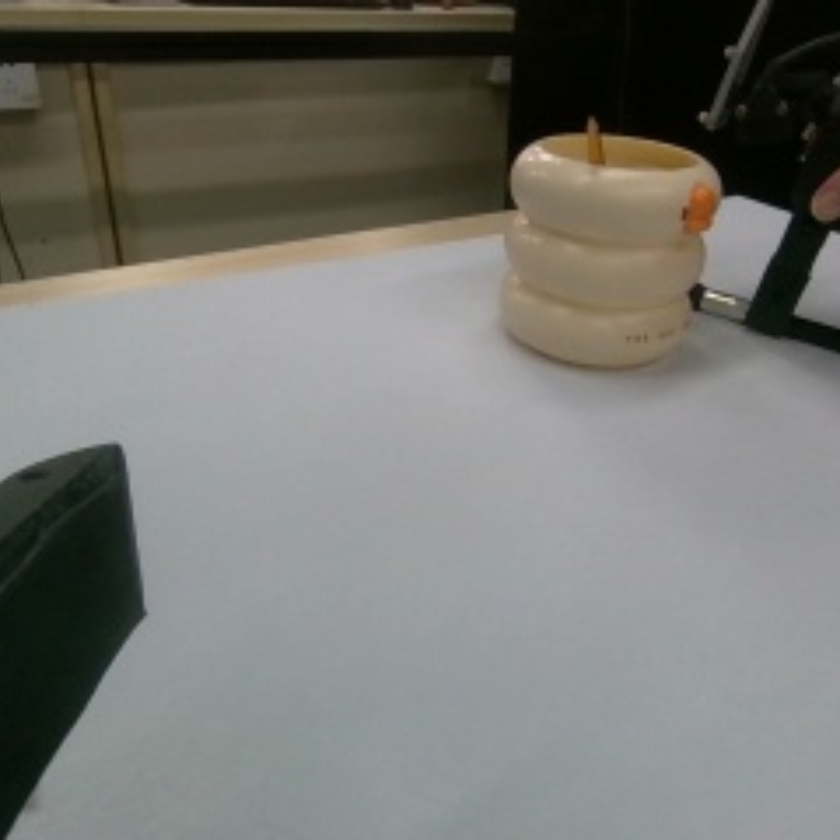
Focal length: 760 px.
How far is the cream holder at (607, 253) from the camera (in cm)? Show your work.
Actual span ~ 9.5 cm
Edges: (505, 241), (700, 260)
Apparent span = sqrt((700 - 505)**2 + (260 - 241)**2) = 196 px
Distance from the camera = focal length * actual span / apparent span = 760 * 9.5 / 196 = 36.8 cm
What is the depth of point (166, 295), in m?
0.438
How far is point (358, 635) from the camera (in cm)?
23.0
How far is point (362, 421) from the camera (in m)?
0.333
